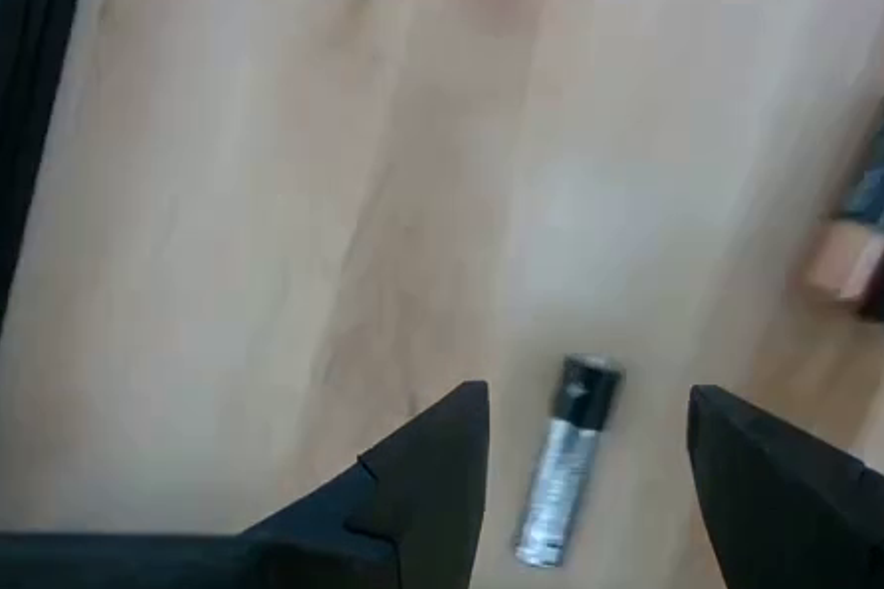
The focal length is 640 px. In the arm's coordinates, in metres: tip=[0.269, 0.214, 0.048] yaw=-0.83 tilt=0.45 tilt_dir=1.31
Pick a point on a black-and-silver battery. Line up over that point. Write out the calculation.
Black-and-silver battery: pixel (591, 373)
Going straight down, the gripper lands at: (630, 388)
Error right in the image ≈ -0.009 m
Error up in the image ≈ 0.003 m
Image right, in the arm's axes = (cos(yaw), sin(yaw)) = (cos(-0.83), sin(-0.83)) = (0.675, -0.738)
Image up, in the arm's axes = (-sin(yaw), cos(yaw)) = (0.738, 0.675)
Move = error right × image right + error up × image up = -0.009 × (0.675, -0.738) + 0.003 × (0.738, 0.675) = (-0.004, 0.009) m
Goal = tip + move = (0.269, 0.214) + (-0.004, 0.009) = (0.265, 0.223) m
Distance to move = √((-0.004)² + 0.009²) = 0.010 m
Lined up already (within 0.02 m)? 0.010 < 0.02, so yes
